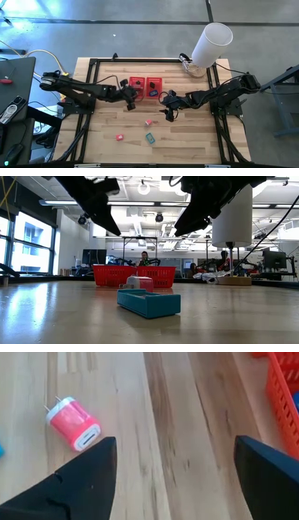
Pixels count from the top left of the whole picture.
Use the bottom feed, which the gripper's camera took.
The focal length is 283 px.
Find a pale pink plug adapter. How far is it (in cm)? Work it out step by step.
Position in the image: (73, 423)
Opposite edges: (61, 435), (85, 411)
Size in the image = sqrt((85 - 61)^2 + (435 - 411)^2) = 34 px
Real size: about 2.7 cm
Distance from the camera = focal length * real size / size in the image = 283 * 2.7 / 34 = 22.5 cm
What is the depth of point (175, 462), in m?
0.235
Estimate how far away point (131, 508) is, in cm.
21.9
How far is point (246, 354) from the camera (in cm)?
28.3
